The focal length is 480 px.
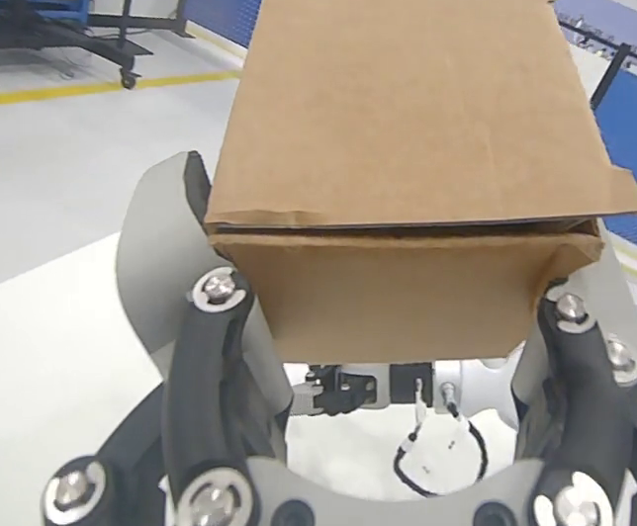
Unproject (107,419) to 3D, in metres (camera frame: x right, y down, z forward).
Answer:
(-0.190, 0.141, 0.485)

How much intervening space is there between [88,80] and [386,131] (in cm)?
267.3

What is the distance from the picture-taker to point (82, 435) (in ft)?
1.531

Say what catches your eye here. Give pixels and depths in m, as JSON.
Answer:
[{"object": "carton", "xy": [414, 127], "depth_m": 0.099}]

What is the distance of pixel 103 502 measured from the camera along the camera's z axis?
2.98 inches

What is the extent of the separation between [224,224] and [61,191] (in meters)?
1.812

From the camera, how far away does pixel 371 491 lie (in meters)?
0.509

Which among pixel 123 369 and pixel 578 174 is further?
pixel 123 369

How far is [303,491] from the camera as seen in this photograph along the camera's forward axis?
6.8cm

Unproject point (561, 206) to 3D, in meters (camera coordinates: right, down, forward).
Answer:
(0.047, -0.010, 0.085)

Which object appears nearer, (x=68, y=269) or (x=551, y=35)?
(x=551, y=35)

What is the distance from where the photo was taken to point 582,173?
88mm

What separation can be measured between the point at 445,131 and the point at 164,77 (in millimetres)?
2949

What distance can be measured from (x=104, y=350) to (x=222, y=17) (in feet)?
10.985

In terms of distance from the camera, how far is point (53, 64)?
2.381 metres

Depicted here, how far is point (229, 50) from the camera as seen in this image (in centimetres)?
342.4

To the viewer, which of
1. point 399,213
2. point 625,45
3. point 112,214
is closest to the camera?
point 399,213

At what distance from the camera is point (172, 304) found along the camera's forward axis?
0.303ft
